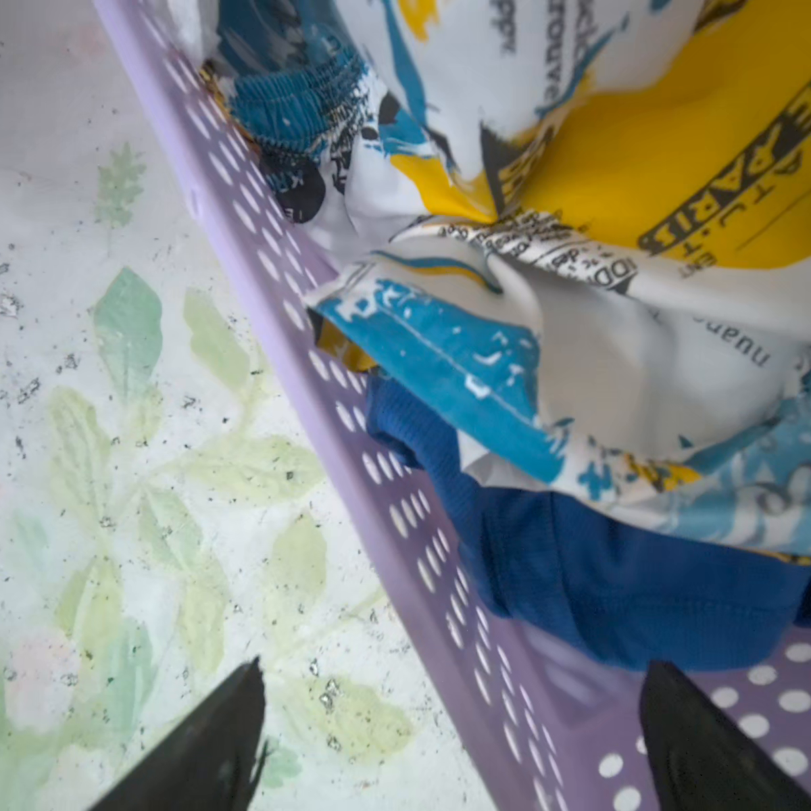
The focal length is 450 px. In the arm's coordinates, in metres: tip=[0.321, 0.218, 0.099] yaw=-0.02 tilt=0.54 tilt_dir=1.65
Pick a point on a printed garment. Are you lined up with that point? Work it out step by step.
Printed garment: at (695, 316)
Where the gripper would land: (464, 579)
Offset right in the image ≈ 0.059 m
Offset up in the image ≈ 0.076 m
Image right, in the arm's axes = (cos(yaw), sin(yaw)) = (cos(-0.02), sin(-0.02)) = (1.000, -0.020)
Image up, in the arm's axes = (-sin(yaw), cos(yaw)) = (0.020, 1.000)
Move = offset right × image right + offset up × image up = 0.059 × (1.000, -0.020) + 0.076 × (0.020, 1.000) = (0.061, 0.075) m
Goal = tip + move = (0.321, 0.218) + (0.061, 0.075) = (0.382, 0.293) m
Distance to move = √(0.061² + 0.075²) = 0.097 m
Lined up (within 0.02 m)? 0.097 ≥ 0.02, so no
